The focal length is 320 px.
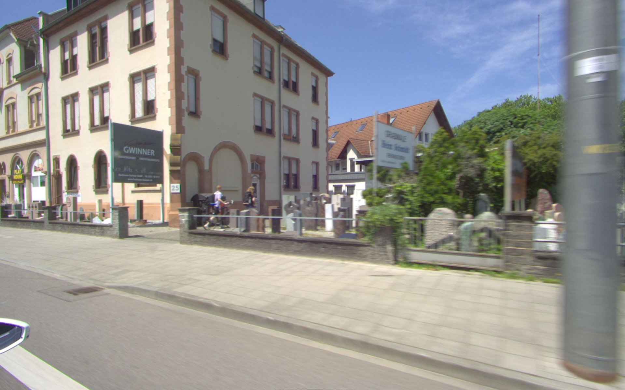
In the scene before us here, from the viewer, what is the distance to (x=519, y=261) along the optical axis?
5.06 m

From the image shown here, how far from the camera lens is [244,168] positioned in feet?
59.8

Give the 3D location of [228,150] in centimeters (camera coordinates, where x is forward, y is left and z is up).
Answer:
(1721, 456, 262)

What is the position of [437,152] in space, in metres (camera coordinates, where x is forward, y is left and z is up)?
(9.18, -3.56, 1.35)

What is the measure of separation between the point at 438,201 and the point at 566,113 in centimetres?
464

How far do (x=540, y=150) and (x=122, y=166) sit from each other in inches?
636

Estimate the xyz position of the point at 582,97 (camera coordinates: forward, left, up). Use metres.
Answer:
(2.50, -2.11, 0.78)

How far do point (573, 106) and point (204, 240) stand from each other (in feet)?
27.3

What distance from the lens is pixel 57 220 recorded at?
44.5 feet

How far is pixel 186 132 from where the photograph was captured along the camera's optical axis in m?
14.7

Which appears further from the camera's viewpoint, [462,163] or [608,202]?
[462,163]

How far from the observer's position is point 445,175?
24.8 feet

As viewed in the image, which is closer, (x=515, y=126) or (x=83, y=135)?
(x=515, y=126)

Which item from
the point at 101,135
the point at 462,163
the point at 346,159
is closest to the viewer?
the point at 462,163

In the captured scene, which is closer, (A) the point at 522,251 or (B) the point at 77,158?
(A) the point at 522,251

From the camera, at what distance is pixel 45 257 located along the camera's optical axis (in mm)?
8248

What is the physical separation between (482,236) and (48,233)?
1532cm

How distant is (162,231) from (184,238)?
4103 mm

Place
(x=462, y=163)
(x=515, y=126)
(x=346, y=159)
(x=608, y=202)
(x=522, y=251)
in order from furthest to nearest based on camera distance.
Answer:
(x=346, y=159)
(x=515, y=126)
(x=462, y=163)
(x=522, y=251)
(x=608, y=202)

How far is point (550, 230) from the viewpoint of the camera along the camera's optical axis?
6463 millimetres

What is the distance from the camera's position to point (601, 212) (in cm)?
243

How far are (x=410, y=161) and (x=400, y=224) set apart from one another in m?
3.09

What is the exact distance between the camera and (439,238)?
19.6ft
